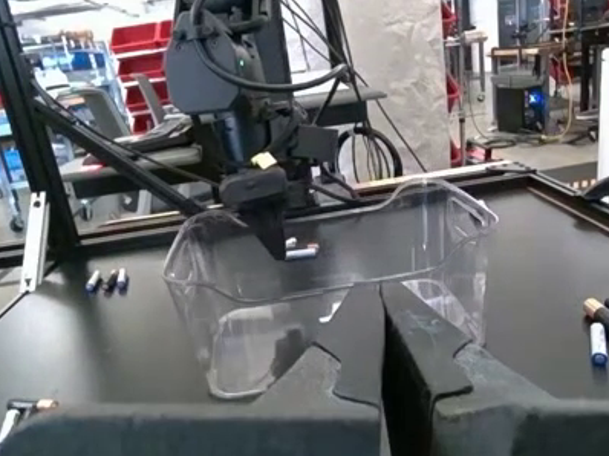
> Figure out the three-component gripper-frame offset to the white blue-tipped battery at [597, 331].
20.1 cm to the right, 15.8 cm down and 23.1 cm forward to reach the white blue-tipped battery at [597, 331].
